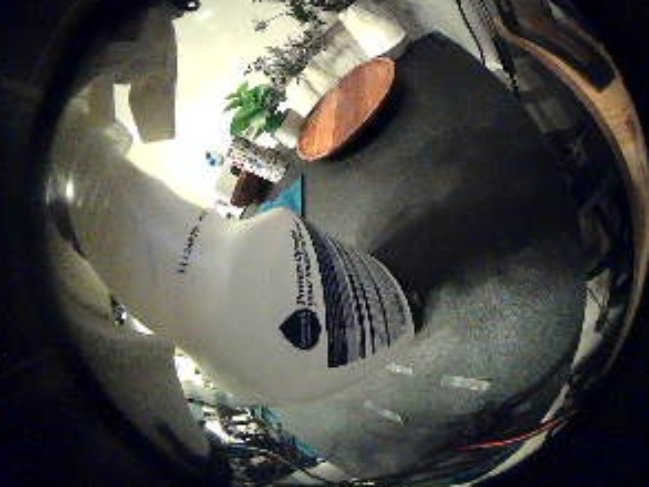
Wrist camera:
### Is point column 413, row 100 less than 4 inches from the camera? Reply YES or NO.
NO

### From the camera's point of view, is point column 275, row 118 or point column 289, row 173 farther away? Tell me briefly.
Probably point column 289, row 173.

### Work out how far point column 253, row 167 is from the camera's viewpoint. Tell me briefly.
About 16.1 inches from the camera.

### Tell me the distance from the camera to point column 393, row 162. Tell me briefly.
Close to 7.0 inches.

